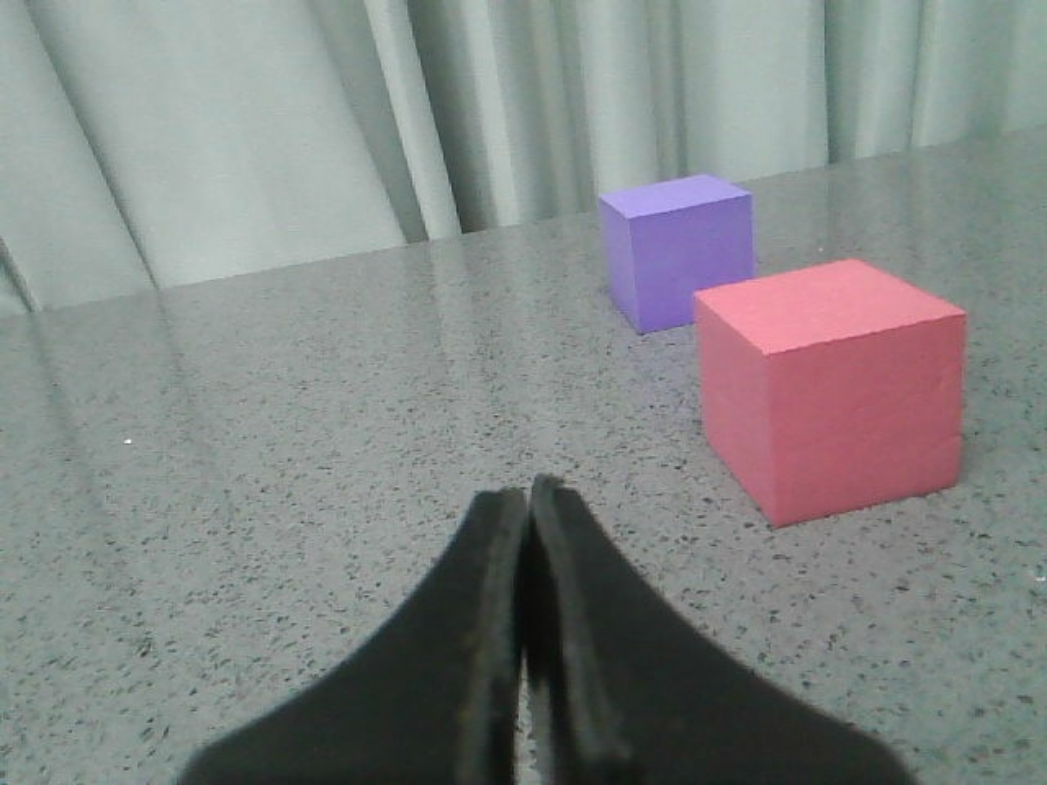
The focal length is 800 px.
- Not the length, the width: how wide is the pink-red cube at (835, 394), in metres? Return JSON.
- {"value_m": 0.09}
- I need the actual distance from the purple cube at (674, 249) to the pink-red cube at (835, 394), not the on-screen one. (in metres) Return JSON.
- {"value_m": 0.17}
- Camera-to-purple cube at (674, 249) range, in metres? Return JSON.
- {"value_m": 0.38}
